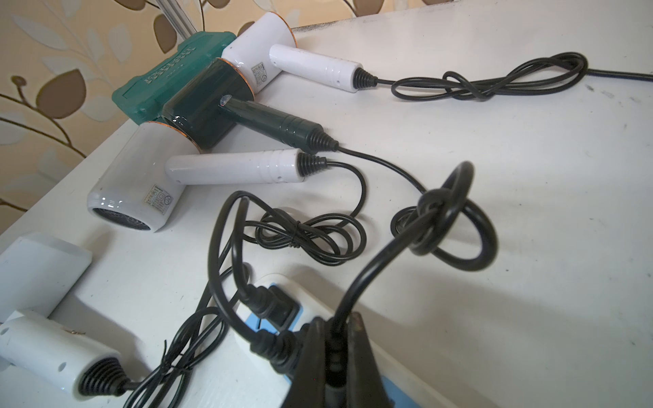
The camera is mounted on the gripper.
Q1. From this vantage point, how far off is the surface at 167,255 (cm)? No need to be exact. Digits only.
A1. 25

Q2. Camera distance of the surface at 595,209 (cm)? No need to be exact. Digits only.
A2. 15

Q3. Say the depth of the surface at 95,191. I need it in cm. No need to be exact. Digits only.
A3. 24

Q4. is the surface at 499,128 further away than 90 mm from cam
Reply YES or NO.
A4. YES

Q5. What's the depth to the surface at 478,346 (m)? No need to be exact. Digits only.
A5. 0.14

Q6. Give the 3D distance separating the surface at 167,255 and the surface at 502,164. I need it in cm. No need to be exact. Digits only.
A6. 34

